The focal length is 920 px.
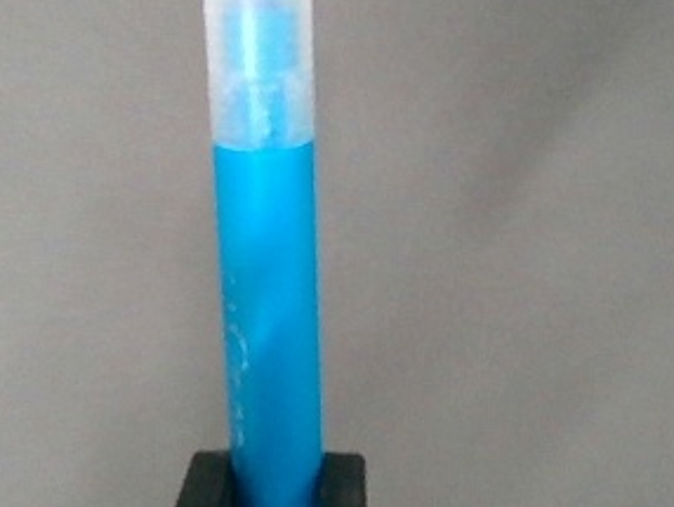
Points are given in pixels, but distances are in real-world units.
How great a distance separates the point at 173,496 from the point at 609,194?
171 millimetres

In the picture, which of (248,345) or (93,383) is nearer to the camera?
(248,345)

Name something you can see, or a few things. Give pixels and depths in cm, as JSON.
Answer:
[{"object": "blue marker", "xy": [262, 267], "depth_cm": 13.5}]

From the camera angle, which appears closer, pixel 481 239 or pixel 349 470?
pixel 349 470

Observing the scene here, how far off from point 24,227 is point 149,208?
3.7 cm

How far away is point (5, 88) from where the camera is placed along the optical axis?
0.25 metres

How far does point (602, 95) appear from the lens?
0.27 meters

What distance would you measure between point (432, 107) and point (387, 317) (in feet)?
0.22

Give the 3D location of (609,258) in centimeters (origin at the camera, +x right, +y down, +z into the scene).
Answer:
(8.6, 0.1, 29.2)

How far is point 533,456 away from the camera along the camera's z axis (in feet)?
1.03

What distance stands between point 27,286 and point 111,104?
6.2cm

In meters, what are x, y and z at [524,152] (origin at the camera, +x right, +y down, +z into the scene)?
(0.057, -0.031, 0.276)

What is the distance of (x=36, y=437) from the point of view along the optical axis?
0.29 metres

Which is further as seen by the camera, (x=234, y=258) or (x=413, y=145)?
(x=413, y=145)

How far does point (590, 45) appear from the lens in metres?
0.27

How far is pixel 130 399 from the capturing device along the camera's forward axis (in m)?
0.29

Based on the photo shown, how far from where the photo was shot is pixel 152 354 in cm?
28.5

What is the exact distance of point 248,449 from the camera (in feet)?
0.49
